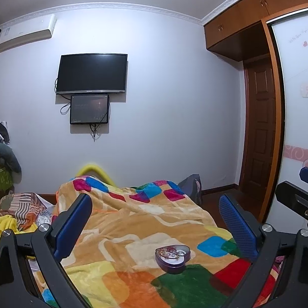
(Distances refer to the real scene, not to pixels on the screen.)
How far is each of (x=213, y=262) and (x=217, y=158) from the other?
1.88m

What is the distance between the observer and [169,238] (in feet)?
1.59

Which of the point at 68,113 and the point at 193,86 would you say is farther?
the point at 193,86

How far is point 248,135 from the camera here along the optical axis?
1.96 metres

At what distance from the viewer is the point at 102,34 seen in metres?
1.31

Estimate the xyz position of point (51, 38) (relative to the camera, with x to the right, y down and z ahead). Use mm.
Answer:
(-1202, -1323, 1126)

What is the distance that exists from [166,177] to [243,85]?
5.882 ft

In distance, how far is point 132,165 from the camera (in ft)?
5.58

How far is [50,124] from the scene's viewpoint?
135.1cm

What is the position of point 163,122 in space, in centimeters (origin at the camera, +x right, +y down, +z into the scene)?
(10.2, -35.9, 171.5)

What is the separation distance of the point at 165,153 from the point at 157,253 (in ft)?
4.77

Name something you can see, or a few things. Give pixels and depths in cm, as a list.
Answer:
- patchwork fleece blanket (115,231): 49.4 cm
- small purple heart-shaped tin (172,255): 37.4 cm

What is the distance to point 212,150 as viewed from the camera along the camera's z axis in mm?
1997

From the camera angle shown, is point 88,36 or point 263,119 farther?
point 263,119

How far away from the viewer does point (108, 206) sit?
0.72 meters

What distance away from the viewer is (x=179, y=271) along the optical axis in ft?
1.04

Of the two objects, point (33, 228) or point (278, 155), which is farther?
point (278, 155)

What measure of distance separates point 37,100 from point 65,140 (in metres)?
0.57
